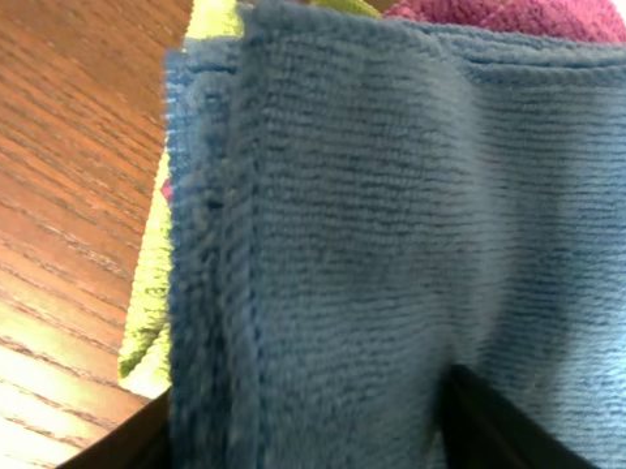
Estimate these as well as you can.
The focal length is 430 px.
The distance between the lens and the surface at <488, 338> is 89 mm.
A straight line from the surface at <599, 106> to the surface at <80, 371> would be 174 mm long.
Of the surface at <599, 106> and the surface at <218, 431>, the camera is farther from the surface at <599, 106>.
